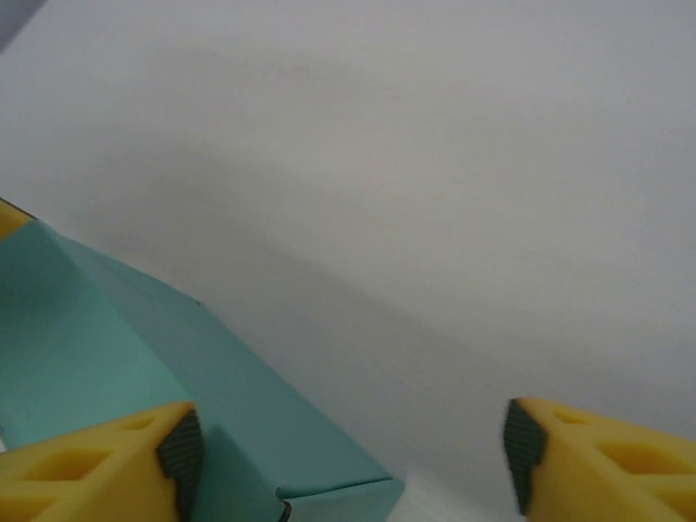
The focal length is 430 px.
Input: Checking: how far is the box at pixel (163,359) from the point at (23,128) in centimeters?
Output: About 42.6 cm
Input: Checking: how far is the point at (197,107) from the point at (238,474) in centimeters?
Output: About 30.6 cm
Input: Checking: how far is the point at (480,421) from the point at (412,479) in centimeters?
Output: About 3.6 cm
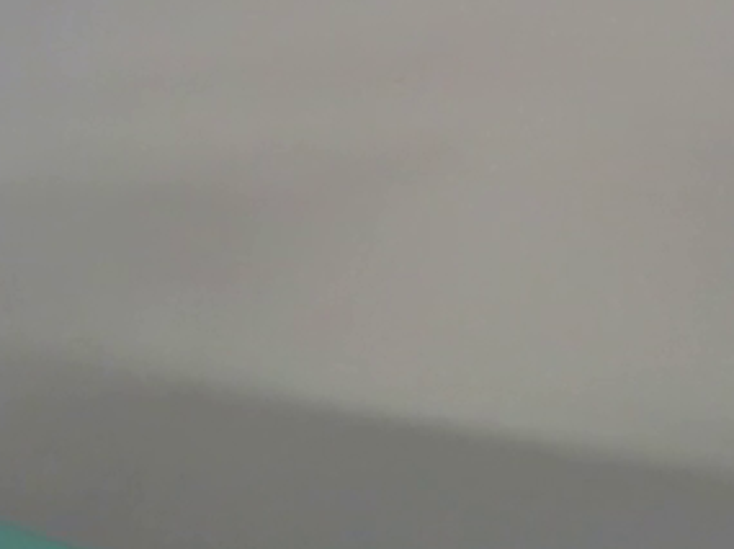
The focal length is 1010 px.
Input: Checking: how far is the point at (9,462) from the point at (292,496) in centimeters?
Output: About 10.8 cm
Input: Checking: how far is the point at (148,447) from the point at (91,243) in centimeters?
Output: About 9.8 cm
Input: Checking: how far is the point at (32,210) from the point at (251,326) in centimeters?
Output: About 14.0 cm
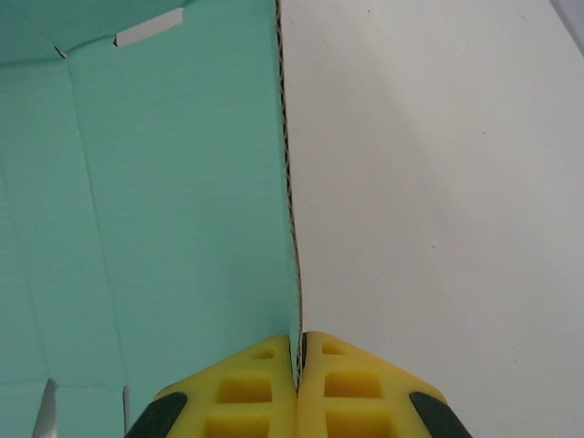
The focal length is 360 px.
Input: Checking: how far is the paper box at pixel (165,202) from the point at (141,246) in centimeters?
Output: About 2.9 cm
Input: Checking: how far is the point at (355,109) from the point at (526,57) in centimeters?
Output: About 17.2 cm
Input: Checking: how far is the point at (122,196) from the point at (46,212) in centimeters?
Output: About 4.2 cm
